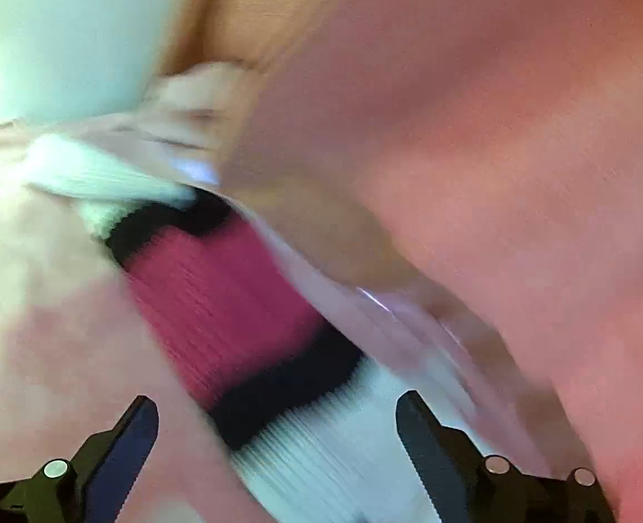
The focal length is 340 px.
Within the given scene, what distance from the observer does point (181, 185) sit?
0.264 metres

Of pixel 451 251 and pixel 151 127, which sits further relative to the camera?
pixel 151 127

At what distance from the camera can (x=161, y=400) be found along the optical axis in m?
0.157

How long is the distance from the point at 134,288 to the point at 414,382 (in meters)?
0.221

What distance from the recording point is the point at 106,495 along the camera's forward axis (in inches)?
2.24

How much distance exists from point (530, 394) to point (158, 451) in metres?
0.333

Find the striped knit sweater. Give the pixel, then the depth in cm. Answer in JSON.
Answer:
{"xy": [219, 295], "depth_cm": 22.2}

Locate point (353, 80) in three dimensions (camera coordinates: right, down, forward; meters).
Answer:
(0.025, -0.121, 0.209)

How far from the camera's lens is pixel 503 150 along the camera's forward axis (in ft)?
0.719

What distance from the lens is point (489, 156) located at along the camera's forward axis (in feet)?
0.743

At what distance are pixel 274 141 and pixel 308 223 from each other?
0.079 metres

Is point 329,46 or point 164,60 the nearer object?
point 329,46

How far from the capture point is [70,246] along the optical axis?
187mm

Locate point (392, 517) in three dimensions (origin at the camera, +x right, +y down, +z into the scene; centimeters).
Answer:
(5.2, 15.8, 17.3)

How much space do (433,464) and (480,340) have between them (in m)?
0.243

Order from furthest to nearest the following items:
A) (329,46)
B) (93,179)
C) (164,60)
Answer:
(164,60) > (93,179) > (329,46)

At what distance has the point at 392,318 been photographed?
0.982 feet

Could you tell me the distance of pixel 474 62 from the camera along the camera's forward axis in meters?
0.191
